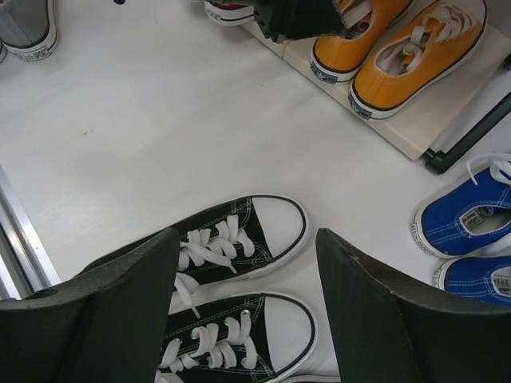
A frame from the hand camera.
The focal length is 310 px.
Prompt: To correct an aim that landed on the orange shoe located at (441, 39) when the black shoe located at (251, 338) was the target, which way in the image should it move, left or right?
Response: Left.

Prompt: Of the black shoe located at (251, 338) and the orange shoe located at (441, 39), how many sit further right in the photo than the orange shoe located at (441, 39): one or none?
Response: None.

